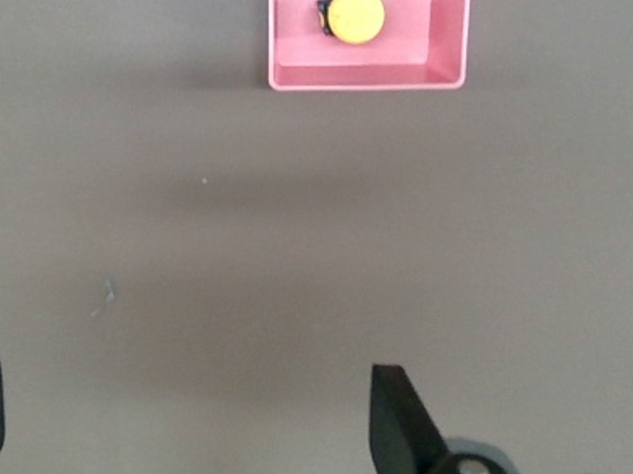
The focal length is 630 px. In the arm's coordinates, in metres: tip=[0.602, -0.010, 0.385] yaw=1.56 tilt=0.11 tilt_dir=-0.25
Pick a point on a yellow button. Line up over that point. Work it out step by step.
Yellow button: pixel (356, 8)
Going straight down, the gripper lands at: (229, 120)
Error right in the image ≈ 0.092 m
Error up in the image ≈ 0.094 m
Image right, in the arm's axes = (cos(yaw), sin(yaw)) = (cos(1.56), sin(1.56)) = (0.011, 1.000)
Image up, in the arm's axes = (-sin(yaw), cos(yaw)) = (-1.000, 0.011)
Move = error right × image right + error up × image up = 0.092 × (0.011, 1.000) + 0.094 × (-1.000, 0.011) = (-0.093, 0.093) m
Goal = tip + move = (0.602, -0.010) + (-0.093, 0.093) = (0.509, 0.083) m
Length of the move = √((-0.093)² + 0.093²) = 0.132 m
Lined up before moving (within 0.02 m)? 0.132 ≥ 0.02, so no
